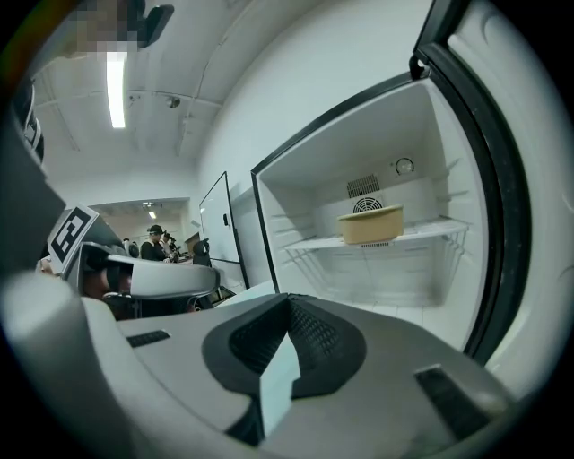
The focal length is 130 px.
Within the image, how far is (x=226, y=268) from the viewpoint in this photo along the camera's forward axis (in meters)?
2.146

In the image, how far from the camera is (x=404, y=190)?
0.264 meters

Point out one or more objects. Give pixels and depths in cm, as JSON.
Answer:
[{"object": "tan container", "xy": [369, 224], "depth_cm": 18.6}]

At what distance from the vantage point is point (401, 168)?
25.8 centimetres

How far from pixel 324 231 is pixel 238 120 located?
5.185ft

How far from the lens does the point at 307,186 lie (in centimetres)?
43.1

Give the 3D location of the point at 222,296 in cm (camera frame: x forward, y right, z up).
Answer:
(207.9, -112.1, -121.7)

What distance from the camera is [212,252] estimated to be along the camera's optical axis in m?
1.805

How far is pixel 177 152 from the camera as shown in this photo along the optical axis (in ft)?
7.825

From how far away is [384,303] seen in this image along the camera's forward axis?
289 mm

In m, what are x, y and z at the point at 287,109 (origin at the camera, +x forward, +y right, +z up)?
(0.775, 0.003, 0.826)

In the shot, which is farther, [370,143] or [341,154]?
[341,154]

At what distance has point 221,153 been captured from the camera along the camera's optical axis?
1545mm

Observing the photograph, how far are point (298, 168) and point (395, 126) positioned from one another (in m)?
0.217

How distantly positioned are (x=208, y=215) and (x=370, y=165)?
6.270ft

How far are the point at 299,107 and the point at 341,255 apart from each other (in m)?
0.930

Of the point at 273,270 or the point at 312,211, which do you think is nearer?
the point at 273,270

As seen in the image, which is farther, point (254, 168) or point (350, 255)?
point (350, 255)
